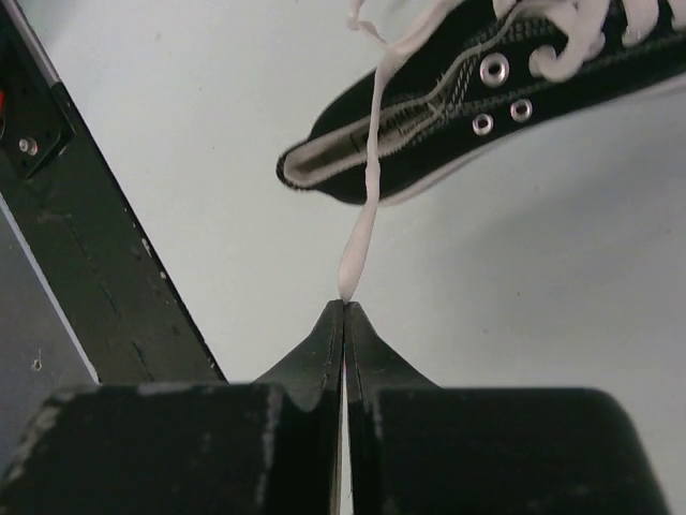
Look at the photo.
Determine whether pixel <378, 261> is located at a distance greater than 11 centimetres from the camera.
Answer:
yes
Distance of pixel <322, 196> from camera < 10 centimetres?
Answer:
no
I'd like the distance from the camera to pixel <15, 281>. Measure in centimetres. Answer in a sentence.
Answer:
Measured from the camera, pixel <15, 281> is 38.4 centimetres away.
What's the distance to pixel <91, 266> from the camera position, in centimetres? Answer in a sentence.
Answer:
The depth of pixel <91, 266> is 34.2 centimetres.
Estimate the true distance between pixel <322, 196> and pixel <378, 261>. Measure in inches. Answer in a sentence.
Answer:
The actual distance between pixel <322, 196> and pixel <378, 261> is close to 2.1 inches.
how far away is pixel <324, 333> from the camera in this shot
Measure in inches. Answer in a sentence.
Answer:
Seen from the camera, pixel <324, 333> lies at a depth of 4.3 inches.
